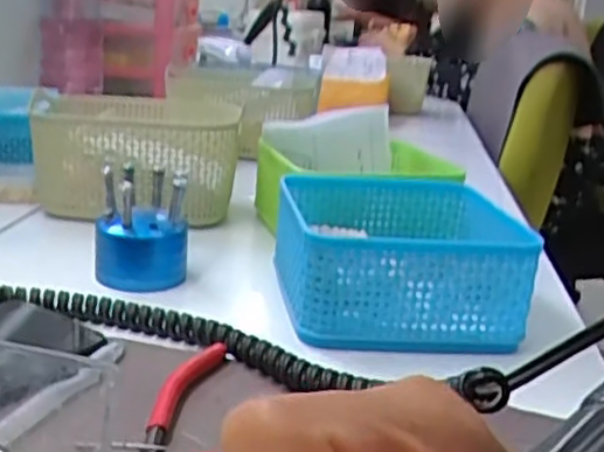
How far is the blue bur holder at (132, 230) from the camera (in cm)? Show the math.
Endpoints: (130, 163), (129, 291)
True size ~ 8.1 cm
Apparent size = sqrt((130 - 129)**2 + (291 - 163)**2) = 128 px
Focal length ~ 780 px
Distance = focal length * true size / apparent size = 780 * 8.1 / 128 = 49.4 cm
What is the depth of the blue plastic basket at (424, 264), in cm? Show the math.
Endpoints: (274, 260), (537, 271)
True size ~ 16.0 cm
Apparent size = sqrt((537 - 274)**2 + (271 - 260)**2) = 263 px
Distance = focal length * true size / apparent size = 780 * 16.0 / 263 = 47.5 cm
